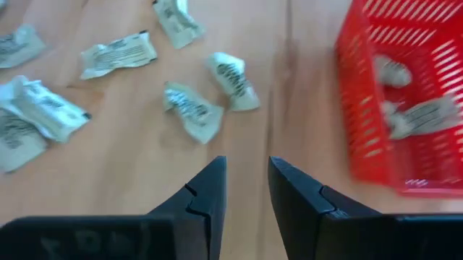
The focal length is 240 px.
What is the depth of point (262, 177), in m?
0.174
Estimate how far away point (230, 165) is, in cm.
17.6
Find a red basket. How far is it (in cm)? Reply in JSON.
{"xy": [406, 29], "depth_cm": 19.9}
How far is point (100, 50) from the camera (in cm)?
19.4
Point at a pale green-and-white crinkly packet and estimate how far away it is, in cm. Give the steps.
Pixel: (37, 105)
Endpoints: (31, 123), (51, 92)
Apparent size = √((51 - 31)² + (123 - 92)²) = 37 px
Actual size ≈ 2.6 cm
Distance = focal length × actual size / apparent size = 240 × 2.6 / 37 = 16.9 cm
